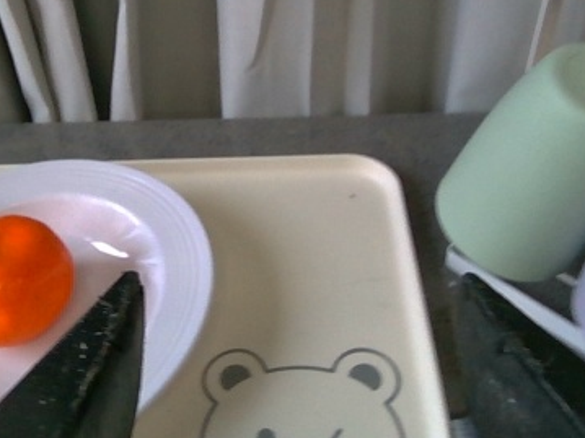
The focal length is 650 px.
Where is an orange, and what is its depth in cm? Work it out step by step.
Location: (2, 275)
Edges: (3, 217), (3, 346)
Apparent size = 346 - 217 = 129 px
Real size ≈ 7.0 cm
Distance from the camera = focal length * real size / apparent size = 650 * 7.0 / 129 = 35.3 cm
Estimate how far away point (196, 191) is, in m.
0.476
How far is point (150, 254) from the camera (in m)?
0.398
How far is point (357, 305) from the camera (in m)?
0.381
